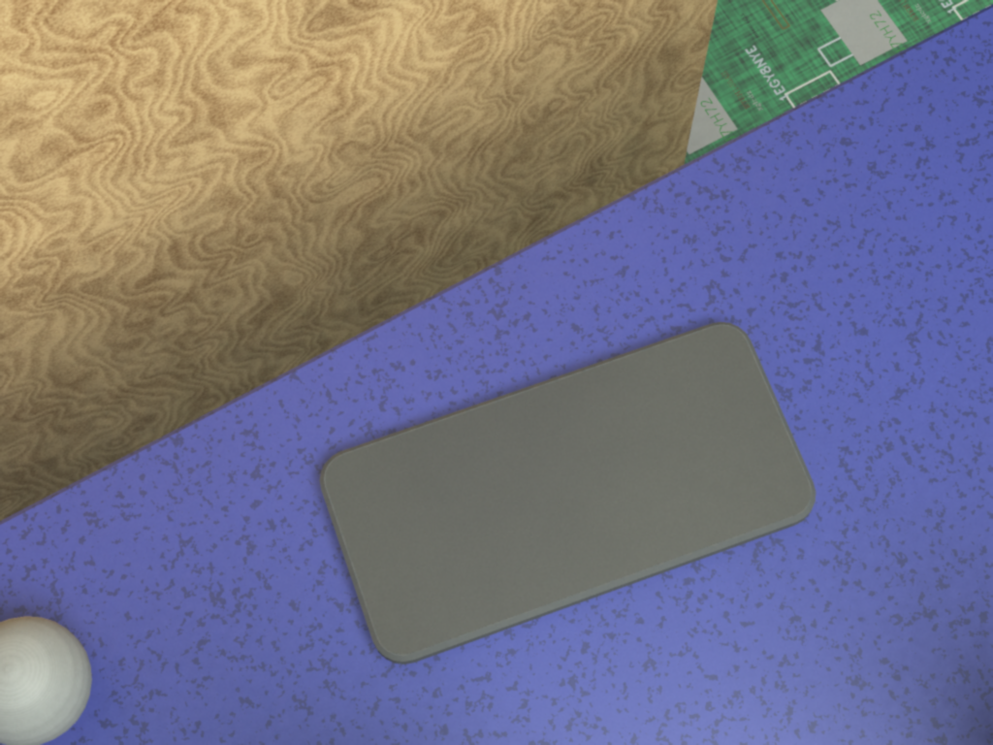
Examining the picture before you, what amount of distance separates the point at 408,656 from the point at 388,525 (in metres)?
0.043

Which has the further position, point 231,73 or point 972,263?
point 231,73

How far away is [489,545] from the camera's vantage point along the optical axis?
0.575 meters

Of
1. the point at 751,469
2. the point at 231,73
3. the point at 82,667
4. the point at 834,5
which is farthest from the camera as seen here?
the point at 834,5

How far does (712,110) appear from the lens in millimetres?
1585

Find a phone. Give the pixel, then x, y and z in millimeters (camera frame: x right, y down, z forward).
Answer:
(564, 491), at (22, 39, 581)

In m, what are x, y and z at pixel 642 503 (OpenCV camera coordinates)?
(0.048, 0.043, 0.579)

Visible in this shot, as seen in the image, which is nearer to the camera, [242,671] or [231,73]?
[242,671]

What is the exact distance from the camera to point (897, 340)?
1.989 feet

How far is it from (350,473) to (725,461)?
124 mm

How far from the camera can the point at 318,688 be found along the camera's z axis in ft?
1.862

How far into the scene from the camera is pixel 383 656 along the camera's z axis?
22.32 inches

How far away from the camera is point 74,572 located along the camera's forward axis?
58.1 centimetres

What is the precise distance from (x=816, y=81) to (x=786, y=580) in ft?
3.558

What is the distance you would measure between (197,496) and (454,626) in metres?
0.098

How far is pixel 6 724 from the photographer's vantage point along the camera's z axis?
53.2cm

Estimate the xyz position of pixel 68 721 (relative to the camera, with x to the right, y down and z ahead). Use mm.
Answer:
(-131, 107, 542)

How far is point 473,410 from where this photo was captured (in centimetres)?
59.0
